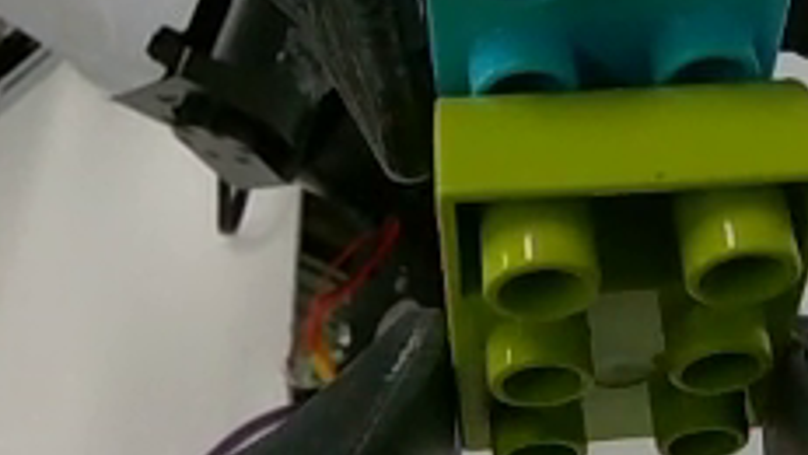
Input: Is the green brick located at (634, 232) narrow enough relative to a 70 mm gripper opening? Return a boolean.
Output: true
Input: With the gripper camera fixed, should the green brick located at (634, 232) be shifted right or left to centre it horizontally?
Output: left
